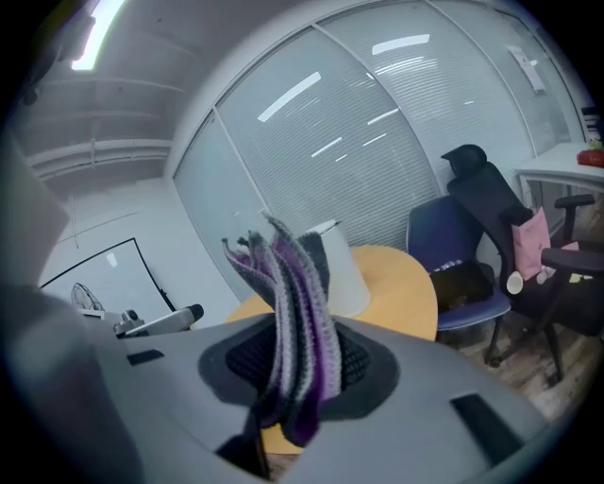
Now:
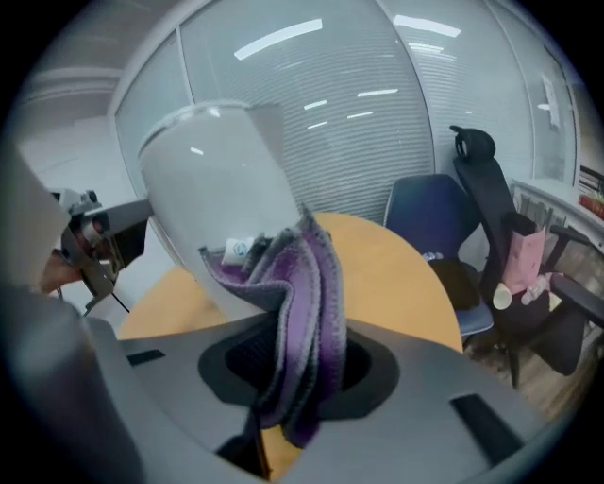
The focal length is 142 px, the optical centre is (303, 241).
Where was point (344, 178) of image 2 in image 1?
[371, 217]
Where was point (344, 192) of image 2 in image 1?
[373, 228]
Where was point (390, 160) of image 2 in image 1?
[402, 196]
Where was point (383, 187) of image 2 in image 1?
[401, 217]
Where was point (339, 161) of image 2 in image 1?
[364, 206]
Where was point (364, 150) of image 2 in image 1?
[381, 194]
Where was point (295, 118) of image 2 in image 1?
[328, 182]
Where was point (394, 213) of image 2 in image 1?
[413, 237]
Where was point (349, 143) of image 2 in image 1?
[369, 192]
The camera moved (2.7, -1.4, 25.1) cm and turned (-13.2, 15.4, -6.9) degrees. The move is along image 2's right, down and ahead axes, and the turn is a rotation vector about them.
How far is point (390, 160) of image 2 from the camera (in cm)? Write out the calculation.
Match in image 1: (402, 196)
Lens distortion: too large to triangulate
Depth by eye ≈ 53.0 cm
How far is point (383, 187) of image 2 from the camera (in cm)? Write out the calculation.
Match in image 1: (401, 217)
Lens distortion: too large to triangulate
Depth by eye ≈ 59.6 cm
